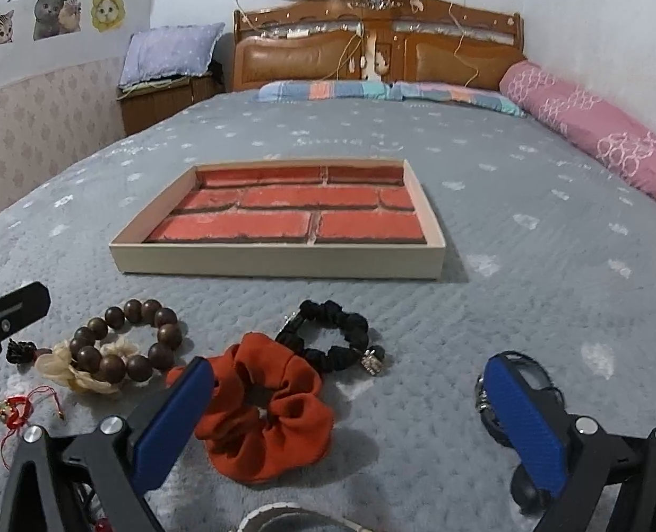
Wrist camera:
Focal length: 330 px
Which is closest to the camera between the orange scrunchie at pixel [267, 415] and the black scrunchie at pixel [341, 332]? Looks like the orange scrunchie.
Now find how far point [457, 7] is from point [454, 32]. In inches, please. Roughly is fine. About 7 inches apart.
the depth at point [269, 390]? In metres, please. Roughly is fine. I'd say 0.18 metres.
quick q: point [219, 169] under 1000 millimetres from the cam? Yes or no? Yes
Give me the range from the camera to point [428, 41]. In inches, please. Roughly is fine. Roughly 58 inches from the viewpoint.
